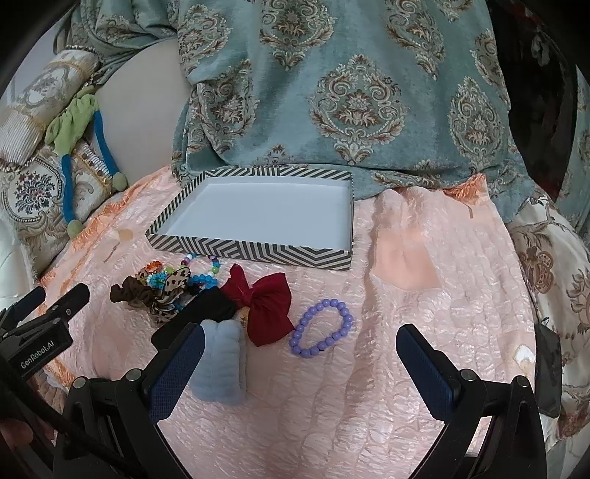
Would pixel (213, 310) be more than 10 cm from the camera in this shot?
Yes
Distance from pixel (368, 112) to pixel (219, 103) (centimeters)?
roughly 35.1 cm
Now determine: pixel (228, 178) or pixel (310, 426), which is farther from the camera?
I think pixel (228, 178).
Guess how far pixel (230, 113) is from the lens. Give it in centimeters.
I'd estimate 46.0 cm.
